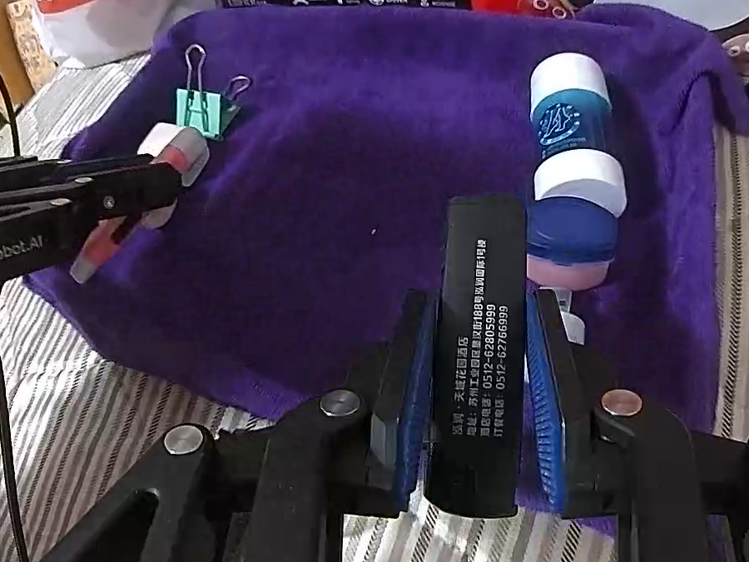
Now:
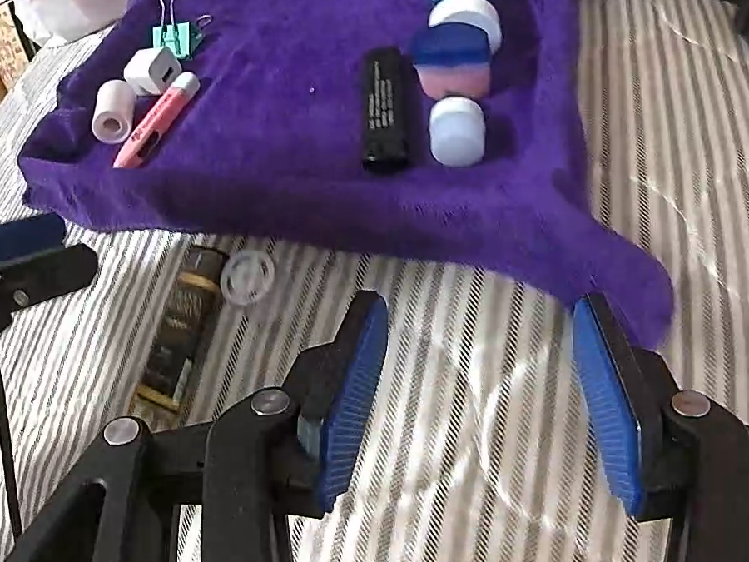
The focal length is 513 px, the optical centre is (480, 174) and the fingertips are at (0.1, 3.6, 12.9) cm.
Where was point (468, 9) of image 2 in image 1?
[593, 170]
